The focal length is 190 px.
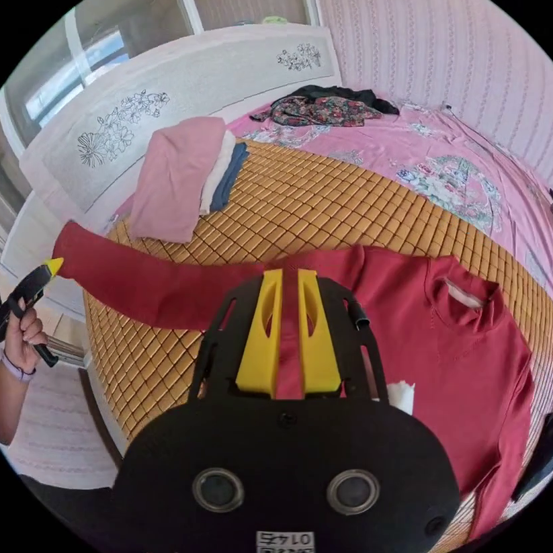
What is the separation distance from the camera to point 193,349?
0.26 m

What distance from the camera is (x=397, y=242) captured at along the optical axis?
0.27 metres

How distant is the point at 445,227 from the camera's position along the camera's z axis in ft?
0.85

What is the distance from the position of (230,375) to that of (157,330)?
297mm

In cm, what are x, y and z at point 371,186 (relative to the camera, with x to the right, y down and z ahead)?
(19.9, -19.1, 34.2)

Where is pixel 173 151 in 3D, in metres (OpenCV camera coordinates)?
(-0.244, -0.283, 0.343)

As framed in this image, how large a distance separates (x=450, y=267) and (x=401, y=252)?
8.7 centimetres

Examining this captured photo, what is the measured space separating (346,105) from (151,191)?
2.492 ft

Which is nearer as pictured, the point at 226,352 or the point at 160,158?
the point at 226,352

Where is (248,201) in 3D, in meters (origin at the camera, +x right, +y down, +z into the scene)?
(-0.063, -0.162, 0.391)

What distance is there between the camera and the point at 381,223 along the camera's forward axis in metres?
0.29

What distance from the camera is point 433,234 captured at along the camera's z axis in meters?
0.26

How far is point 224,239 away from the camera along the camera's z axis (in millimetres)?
349

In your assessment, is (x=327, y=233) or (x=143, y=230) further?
(x=143, y=230)

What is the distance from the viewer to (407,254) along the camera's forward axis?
25.4 centimetres

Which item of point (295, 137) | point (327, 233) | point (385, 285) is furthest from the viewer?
point (295, 137)

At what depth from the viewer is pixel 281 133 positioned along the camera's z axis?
573 millimetres

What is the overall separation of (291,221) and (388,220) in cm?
17.7

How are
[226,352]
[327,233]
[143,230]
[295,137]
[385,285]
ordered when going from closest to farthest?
[226,352] < [385,285] < [327,233] < [143,230] < [295,137]

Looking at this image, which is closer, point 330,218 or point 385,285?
point 385,285

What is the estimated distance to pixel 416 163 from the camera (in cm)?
36.6

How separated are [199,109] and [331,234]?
83.2cm

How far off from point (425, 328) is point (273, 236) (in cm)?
27.7
